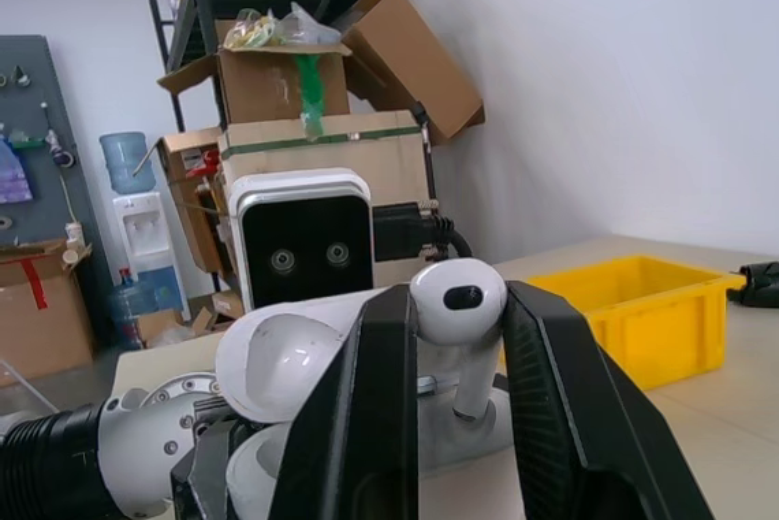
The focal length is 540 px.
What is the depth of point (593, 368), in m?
0.069
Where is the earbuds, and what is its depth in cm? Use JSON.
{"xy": [457, 304], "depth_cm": 9.2}
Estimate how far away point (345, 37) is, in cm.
110.2
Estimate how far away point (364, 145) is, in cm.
112.2
